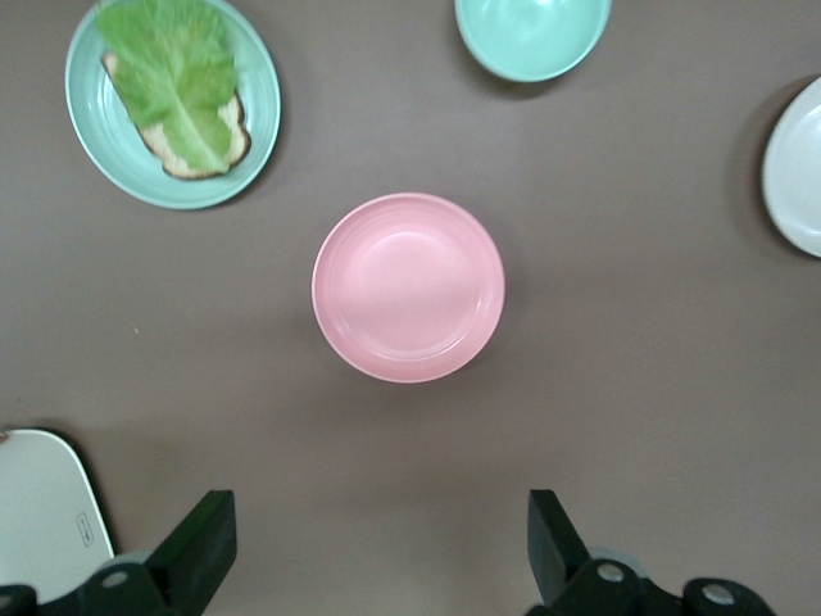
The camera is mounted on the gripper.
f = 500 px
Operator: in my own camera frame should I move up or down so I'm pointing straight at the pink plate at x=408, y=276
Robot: up
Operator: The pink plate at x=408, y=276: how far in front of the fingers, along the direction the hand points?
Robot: 37.3 cm
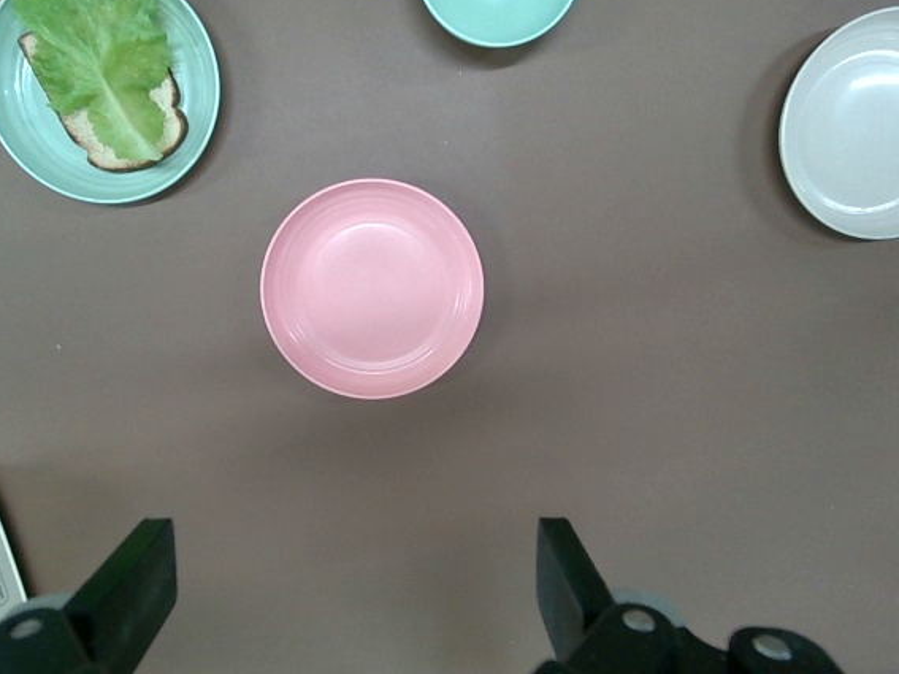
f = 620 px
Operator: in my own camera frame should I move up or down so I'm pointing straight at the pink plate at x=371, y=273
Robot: up
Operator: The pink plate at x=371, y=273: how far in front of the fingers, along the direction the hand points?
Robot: 40.5 cm
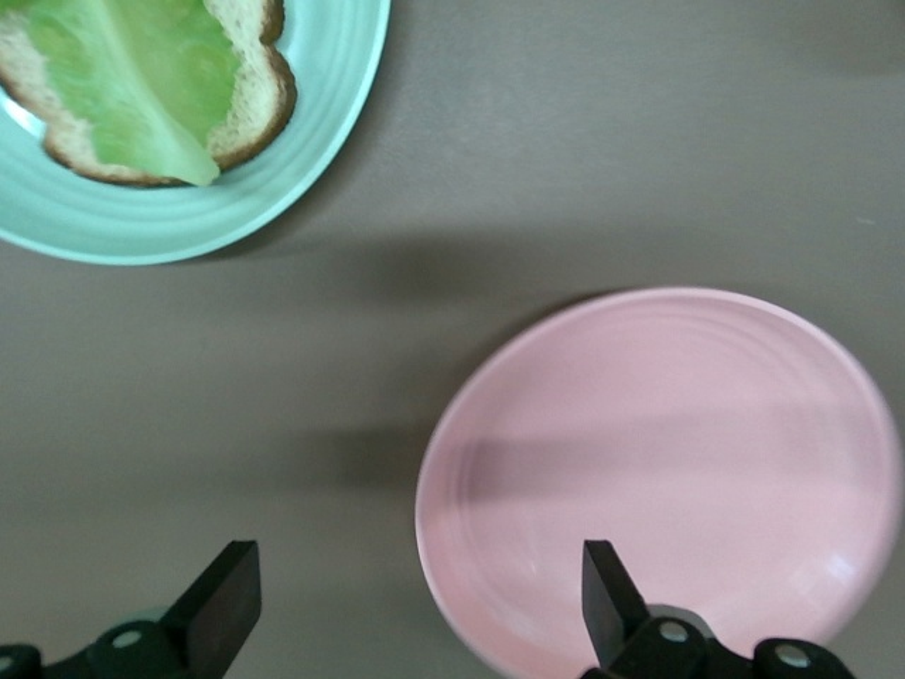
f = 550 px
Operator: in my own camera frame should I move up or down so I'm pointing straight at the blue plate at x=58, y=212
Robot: up
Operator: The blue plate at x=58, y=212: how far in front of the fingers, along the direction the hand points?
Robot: 4.8 cm
